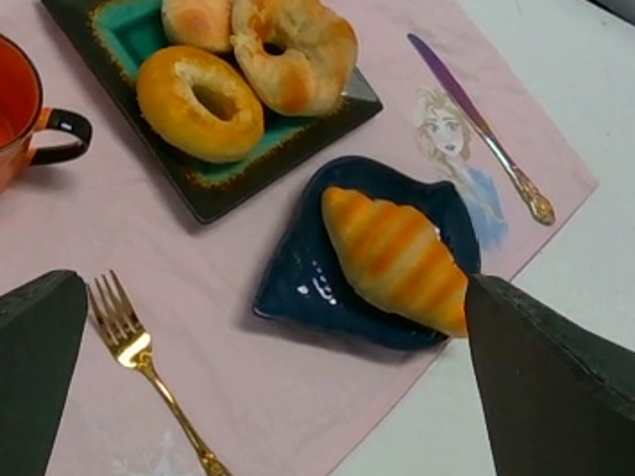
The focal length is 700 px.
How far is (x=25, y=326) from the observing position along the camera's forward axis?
0.12m

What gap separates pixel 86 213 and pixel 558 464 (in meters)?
0.42

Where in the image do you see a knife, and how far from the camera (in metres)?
(476, 127), 0.672 metres

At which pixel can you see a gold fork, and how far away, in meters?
(169, 401), 0.463 meters

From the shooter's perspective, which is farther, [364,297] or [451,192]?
[451,192]

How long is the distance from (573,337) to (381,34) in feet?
1.91

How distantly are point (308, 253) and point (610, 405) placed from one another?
0.44 meters

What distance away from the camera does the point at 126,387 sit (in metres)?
0.45

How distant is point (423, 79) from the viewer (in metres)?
0.66

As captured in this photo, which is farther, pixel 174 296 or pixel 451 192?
pixel 451 192

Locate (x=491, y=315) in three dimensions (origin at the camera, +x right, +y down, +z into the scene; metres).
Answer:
(0.033, 0.015, 0.135)

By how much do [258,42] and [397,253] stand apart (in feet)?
0.62

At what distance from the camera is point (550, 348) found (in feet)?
0.34

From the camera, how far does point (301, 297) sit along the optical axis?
1.651 feet

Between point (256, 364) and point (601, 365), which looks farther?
point (256, 364)

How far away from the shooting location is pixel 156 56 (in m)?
0.49

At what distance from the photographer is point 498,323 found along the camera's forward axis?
0.13 metres

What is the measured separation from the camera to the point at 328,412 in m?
0.51

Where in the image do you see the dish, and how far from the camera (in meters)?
(308, 289), 0.509 meters

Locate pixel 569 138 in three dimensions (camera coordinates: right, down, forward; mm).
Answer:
(263, -104, 735)
